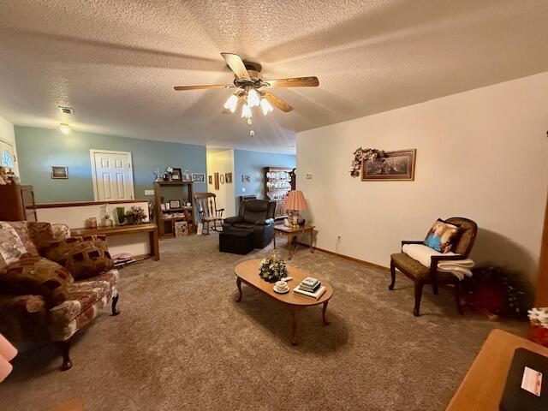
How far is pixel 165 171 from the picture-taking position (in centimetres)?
564

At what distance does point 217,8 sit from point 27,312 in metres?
2.37

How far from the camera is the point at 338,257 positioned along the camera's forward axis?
4031 mm

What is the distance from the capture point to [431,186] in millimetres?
2912

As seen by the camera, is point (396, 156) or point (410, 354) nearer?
point (410, 354)

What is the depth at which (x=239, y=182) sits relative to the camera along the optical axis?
23.5ft

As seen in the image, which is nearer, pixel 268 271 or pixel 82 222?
pixel 268 271

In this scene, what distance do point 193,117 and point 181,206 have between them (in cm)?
294

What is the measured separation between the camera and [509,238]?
2.39 m

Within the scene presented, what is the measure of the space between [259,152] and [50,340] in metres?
6.70

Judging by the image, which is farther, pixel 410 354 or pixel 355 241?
pixel 355 241

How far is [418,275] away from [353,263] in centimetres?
153

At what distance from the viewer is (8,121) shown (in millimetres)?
3727

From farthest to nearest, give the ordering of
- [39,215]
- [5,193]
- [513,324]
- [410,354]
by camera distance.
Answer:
1. [39,215]
2. [5,193]
3. [513,324]
4. [410,354]

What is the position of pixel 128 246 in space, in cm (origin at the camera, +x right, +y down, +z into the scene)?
(-253, 71, 380)

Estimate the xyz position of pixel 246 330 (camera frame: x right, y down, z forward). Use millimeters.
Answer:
(-260, 1170, 2035)

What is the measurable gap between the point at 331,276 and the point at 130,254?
3372 mm

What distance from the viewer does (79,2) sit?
1291mm

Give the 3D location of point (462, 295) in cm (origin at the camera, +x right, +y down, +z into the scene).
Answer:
(210, 100, 242)

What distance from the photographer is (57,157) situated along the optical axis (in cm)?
445

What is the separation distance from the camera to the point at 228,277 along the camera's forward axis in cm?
314

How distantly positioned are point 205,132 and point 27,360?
157 inches

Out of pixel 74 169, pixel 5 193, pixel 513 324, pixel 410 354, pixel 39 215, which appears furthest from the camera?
pixel 74 169
